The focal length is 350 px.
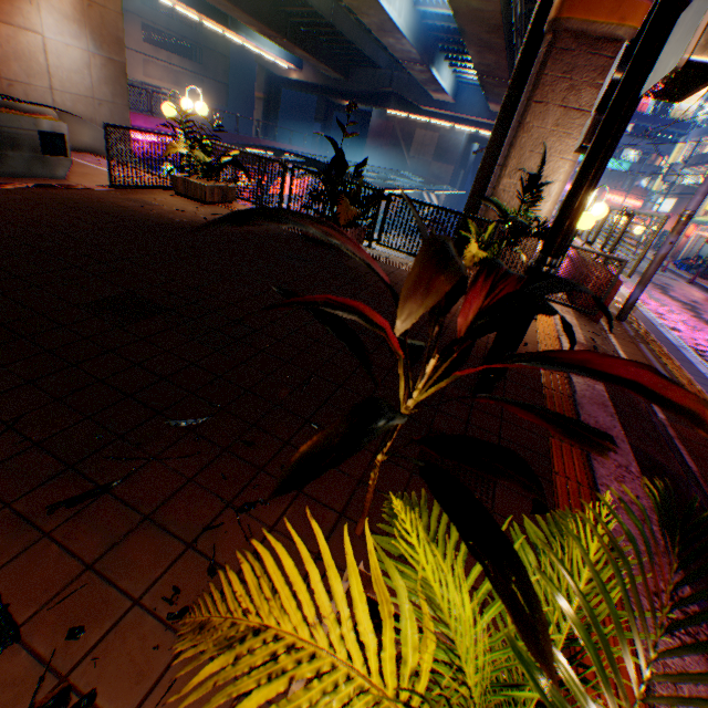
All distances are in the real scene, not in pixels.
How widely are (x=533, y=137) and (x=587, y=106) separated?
3.08 feet

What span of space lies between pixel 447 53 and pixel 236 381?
30.8 metres

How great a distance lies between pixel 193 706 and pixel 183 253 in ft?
17.1

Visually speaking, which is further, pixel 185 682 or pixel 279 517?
pixel 279 517

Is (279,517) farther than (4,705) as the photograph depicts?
Yes

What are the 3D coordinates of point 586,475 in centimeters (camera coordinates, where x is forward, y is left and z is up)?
(291, -191, -99)

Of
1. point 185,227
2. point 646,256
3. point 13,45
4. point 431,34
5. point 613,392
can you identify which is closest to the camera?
point 613,392

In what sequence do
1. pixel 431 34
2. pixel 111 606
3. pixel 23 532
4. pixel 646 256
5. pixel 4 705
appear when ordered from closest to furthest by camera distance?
pixel 4 705, pixel 111 606, pixel 23 532, pixel 431 34, pixel 646 256

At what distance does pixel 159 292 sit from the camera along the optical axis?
4.03 m

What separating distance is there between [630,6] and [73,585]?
9.78 metres

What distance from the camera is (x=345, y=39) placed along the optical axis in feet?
91.6

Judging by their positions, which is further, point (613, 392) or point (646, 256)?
point (646, 256)

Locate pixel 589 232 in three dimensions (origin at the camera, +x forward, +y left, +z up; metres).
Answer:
(10.65, -7.07, 3.64)

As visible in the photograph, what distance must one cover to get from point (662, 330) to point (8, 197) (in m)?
13.4

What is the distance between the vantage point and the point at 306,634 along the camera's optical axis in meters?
0.78

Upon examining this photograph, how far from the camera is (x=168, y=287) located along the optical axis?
4.20 meters

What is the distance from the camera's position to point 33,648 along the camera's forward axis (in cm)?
133

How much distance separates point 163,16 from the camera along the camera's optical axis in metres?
38.1

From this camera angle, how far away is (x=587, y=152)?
2.57m

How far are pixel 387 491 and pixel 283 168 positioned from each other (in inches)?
322

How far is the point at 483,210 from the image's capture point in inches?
310

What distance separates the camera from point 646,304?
472 inches

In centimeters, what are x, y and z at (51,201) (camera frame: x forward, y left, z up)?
(597, 510, 256)
